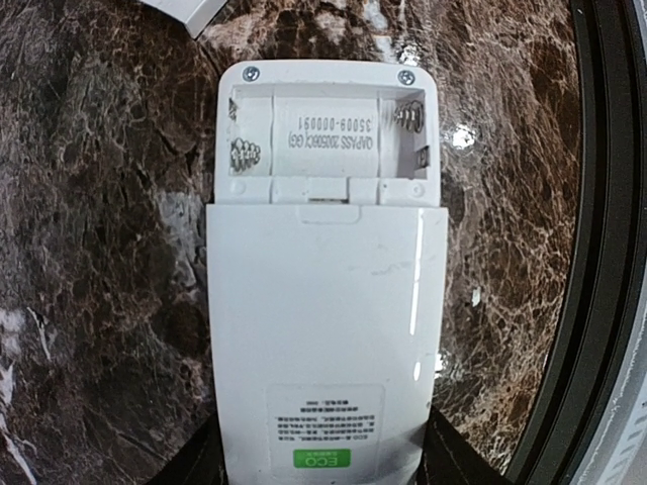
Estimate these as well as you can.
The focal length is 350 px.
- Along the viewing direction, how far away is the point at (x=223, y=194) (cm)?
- 7.5 cm
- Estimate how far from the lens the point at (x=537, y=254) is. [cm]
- 10.1 cm
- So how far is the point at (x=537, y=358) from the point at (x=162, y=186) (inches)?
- 5.4 in
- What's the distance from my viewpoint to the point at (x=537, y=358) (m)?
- 0.106 m
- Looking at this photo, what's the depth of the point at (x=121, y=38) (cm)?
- 8.0 cm
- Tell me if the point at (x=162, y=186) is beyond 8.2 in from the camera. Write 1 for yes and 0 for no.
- 0
